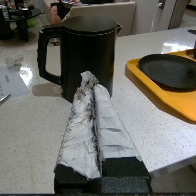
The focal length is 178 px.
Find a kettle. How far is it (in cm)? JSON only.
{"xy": [85, 51], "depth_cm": 36.6}
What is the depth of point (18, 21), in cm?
265.0
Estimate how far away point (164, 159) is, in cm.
33.4
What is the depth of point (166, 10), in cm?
171.4
